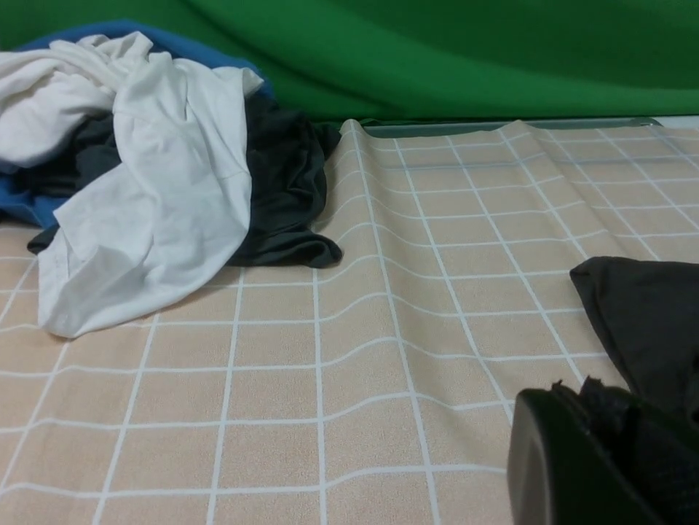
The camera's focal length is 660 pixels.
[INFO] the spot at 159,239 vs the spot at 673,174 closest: The spot at 159,239.
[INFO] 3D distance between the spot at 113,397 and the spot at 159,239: 11.2 cm.
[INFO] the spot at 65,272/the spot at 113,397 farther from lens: The spot at 65,272.
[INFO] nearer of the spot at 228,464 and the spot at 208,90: The spot at 228,464.
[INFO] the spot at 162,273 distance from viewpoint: 39.9 cm.
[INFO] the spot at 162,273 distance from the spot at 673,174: 41.2 cm.
